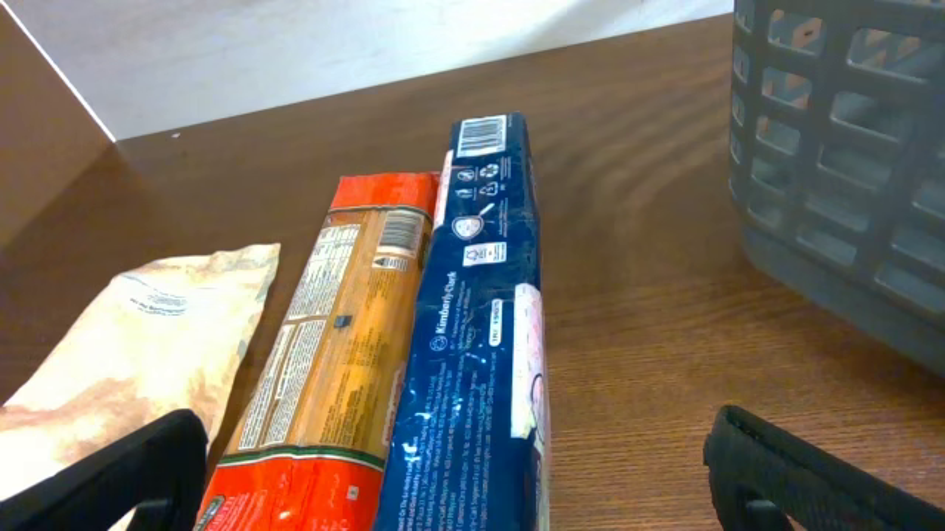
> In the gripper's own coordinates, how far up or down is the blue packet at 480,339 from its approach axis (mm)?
down 43
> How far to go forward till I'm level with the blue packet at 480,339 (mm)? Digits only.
95
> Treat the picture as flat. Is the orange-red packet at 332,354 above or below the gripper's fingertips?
above
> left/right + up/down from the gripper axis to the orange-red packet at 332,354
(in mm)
left 77, down 87
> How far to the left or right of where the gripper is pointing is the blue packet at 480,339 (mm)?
right 3
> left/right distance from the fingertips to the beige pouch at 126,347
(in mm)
left 232
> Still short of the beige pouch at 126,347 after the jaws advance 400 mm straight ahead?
no
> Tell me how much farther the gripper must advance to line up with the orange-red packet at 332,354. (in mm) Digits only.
144
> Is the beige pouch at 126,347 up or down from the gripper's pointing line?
down
